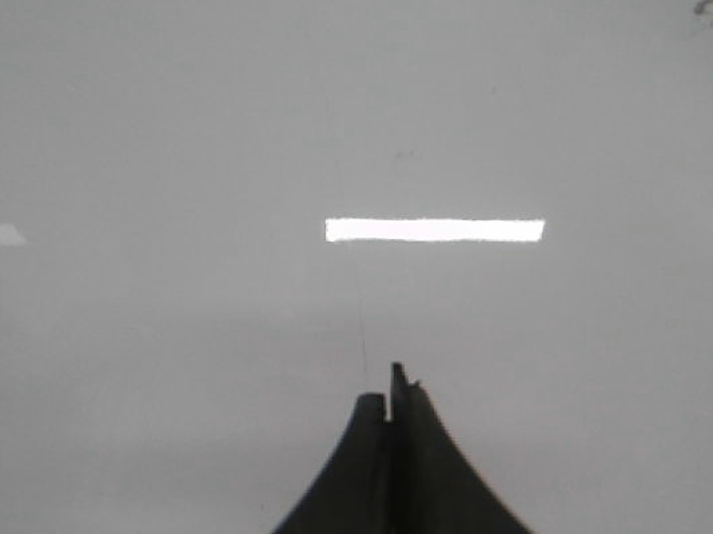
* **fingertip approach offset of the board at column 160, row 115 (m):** 0.228
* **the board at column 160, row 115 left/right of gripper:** left
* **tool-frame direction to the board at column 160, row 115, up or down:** up
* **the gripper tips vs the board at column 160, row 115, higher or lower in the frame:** lower
